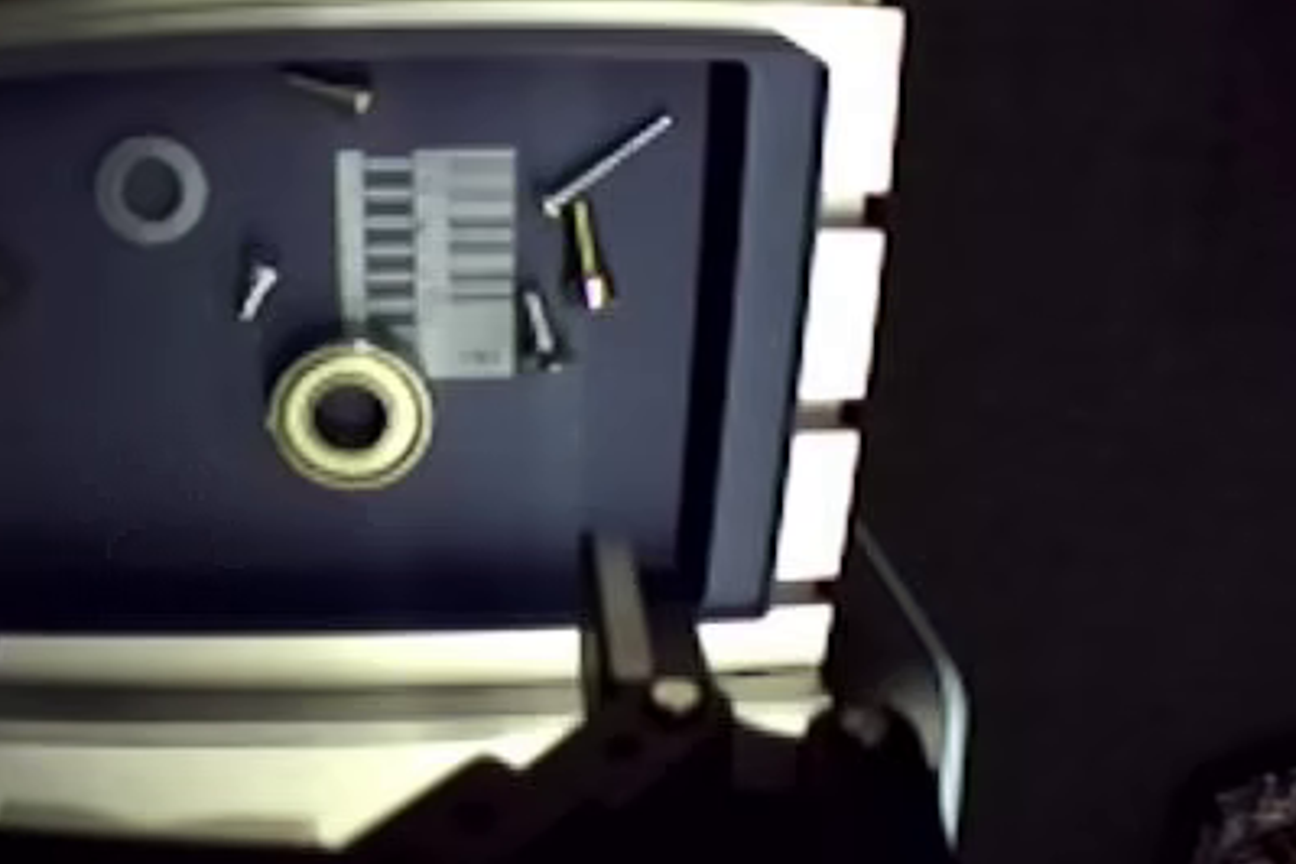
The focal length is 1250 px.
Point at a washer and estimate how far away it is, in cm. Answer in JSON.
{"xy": [345, 459], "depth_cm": 26.2}
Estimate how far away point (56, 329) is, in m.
0.26
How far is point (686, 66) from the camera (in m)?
0.24
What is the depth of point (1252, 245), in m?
1.26
